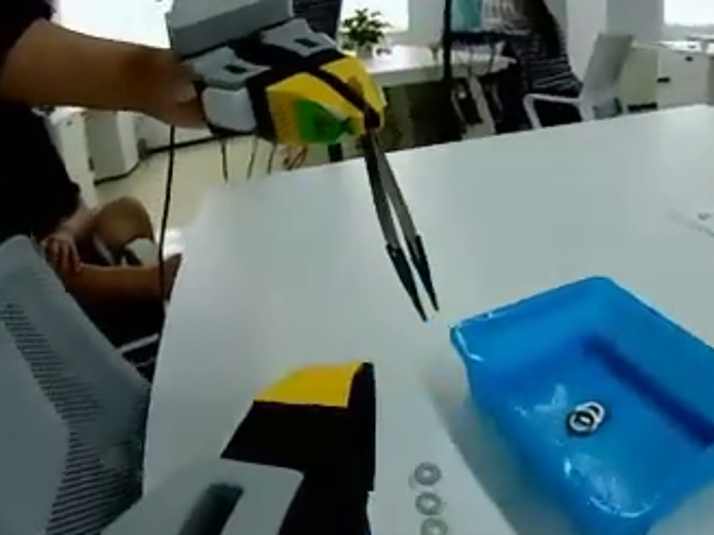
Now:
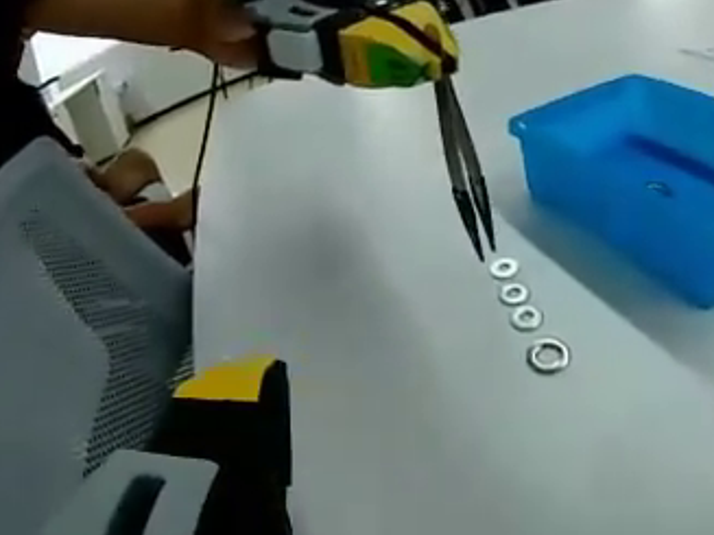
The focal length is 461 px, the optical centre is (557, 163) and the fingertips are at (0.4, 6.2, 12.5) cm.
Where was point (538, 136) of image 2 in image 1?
[479, 350]
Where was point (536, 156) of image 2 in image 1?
[472, 369]
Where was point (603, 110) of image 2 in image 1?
[561, 314]
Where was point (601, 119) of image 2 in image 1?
[558, 323]
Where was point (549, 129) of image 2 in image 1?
[494, 340]
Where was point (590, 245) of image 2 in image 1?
[514, 465]
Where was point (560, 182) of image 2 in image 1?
[493, 402]
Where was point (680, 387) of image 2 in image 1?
out of view
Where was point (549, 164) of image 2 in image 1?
[483, 383]
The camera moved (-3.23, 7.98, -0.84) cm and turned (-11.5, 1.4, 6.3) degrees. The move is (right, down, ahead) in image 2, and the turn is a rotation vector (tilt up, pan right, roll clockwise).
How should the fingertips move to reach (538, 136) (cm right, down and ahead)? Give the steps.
Same point in image 1: (479, 350)
Lens distortion: too large to triangulate
Depth by eye ≈ 26.8 cm
Right of the camera = (x - centre x) × depth / focal length = (538 - 557) × 26.8 / 461 = -1.1 cm
Down from the camera = (y - centre y) × depth / focal length = (136 - 163) × 26.8 / 461 = -1.6 cm
From the fingertips = (right, down, depth) - fingertips = (-1.1, -1.6, 26.8) - (0.4, 6.2, 12.5) = (-1.5, -7.8, 14.3) cm
Between the fingers? no
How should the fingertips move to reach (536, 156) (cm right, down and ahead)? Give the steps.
Same point in image 1: (472, 369)
Lens distortion: too large to triangulate
Depth by eye ≈ 28.0 cm
Right of the camera = (x - centre x) × depth / focal length = (536 - 557) × 28.0 / 461 = -1.3 cm
Down from the camera = (y - centre y) × depth / focal length = (156 - 163) × 28.0 / 461 = -0.4 cm
From the fingertips = (right, down, depth) - fingertips = (-1.3, -0.4, 28.0) - (0.4, 6.2, 12.5) = (-1.7, -6.6, 15.5) cm
Between the fingers? no
